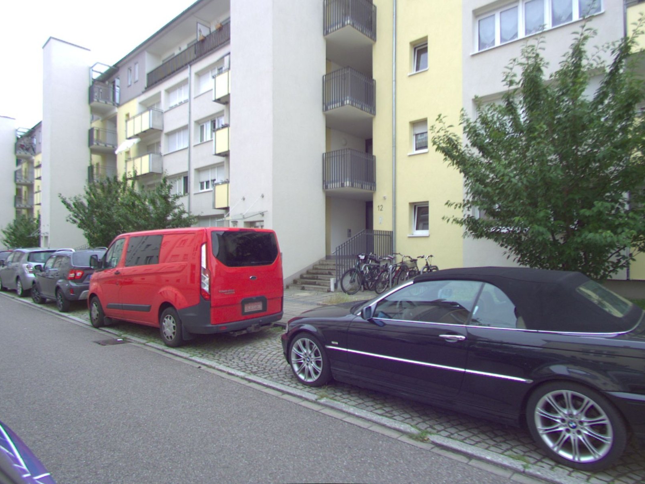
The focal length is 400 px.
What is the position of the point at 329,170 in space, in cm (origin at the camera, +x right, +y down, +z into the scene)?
(27, -283, 1640)

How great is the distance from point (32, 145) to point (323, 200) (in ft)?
165

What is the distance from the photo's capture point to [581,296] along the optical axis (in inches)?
121

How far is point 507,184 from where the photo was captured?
8.05 metres

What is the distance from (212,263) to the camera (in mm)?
6221

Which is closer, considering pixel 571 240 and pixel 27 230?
pixel 571 240

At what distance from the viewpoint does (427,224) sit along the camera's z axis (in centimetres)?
1665

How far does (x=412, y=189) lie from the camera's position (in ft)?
45.6

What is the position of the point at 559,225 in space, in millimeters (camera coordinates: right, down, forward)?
(4321, -287, 7276)

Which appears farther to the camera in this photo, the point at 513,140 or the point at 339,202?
the point at 339,202

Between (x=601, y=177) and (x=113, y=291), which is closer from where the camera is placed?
(x=113, y=291)

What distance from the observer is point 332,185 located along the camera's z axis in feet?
46.6

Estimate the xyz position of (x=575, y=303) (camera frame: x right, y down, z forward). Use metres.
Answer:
(1.94, 0.45, 3.06)

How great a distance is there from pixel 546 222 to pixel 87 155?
32808mm

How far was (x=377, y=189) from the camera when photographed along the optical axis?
14893mm

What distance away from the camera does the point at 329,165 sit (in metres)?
16.5

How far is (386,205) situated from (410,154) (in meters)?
1.93

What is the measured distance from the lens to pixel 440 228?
13217mm

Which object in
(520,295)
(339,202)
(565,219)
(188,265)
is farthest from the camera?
(339,202)

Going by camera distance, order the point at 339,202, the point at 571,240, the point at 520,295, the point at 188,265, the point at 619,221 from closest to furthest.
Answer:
the point at 520,295 < the point at 188,265 < the point at 619,221 < the point at 571,240 < the point at 339,202

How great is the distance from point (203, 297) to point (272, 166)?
287 inches

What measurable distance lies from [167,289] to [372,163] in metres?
10.1

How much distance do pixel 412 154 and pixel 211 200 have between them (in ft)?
41.2
